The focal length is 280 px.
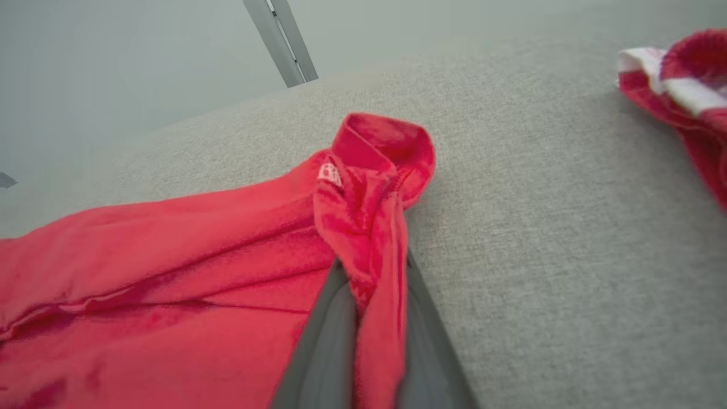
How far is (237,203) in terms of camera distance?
0.153 m

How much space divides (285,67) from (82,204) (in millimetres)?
452

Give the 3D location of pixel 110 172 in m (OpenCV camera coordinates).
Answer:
(-0.255, -0.033, 0.276)

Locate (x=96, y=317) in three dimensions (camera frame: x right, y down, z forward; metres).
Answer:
(-0.136, 0.058, 0.137)

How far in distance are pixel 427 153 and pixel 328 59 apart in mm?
545

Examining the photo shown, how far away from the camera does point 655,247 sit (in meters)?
0.097

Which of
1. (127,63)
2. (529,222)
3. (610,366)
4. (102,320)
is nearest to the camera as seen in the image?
(610,366)

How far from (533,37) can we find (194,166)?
0.296 m

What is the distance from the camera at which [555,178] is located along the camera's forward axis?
0.413 feet

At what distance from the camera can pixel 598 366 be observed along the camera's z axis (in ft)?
0.267

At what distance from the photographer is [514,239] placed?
113 millimetres

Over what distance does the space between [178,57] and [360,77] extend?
0.512 meters

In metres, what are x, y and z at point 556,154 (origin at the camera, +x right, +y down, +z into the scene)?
(0.094, -0.024, 0.134)

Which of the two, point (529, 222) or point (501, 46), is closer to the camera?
point (529, 222)

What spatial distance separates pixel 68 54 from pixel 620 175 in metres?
0.895

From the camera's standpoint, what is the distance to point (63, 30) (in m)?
0.513

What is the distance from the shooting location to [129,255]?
13.6 cm

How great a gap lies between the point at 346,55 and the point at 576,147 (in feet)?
1.753

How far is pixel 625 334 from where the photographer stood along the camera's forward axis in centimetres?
8.4

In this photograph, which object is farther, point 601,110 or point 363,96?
point 363,96

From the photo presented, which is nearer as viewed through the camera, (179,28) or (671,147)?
(671,147)

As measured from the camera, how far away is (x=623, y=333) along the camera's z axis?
8.4 centimetres

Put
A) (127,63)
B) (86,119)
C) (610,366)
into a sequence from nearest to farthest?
1. (610,366)
2. (127,63)
3. (86,119)
